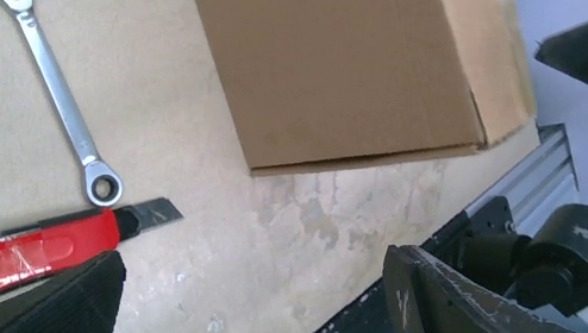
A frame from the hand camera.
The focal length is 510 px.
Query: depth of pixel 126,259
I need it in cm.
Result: Somewhere near 31.1 centimeters.
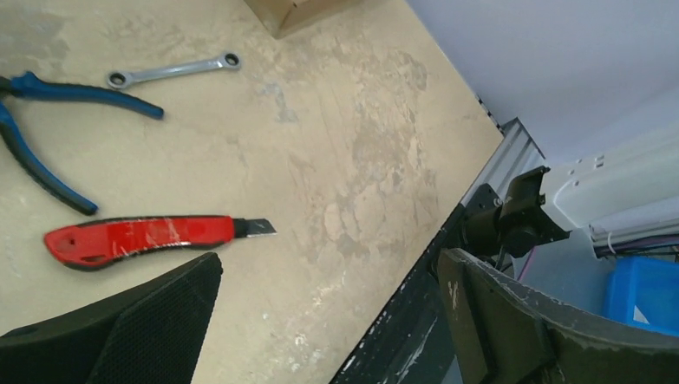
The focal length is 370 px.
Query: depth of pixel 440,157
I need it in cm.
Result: Somewhere near 56.9 centimeters.
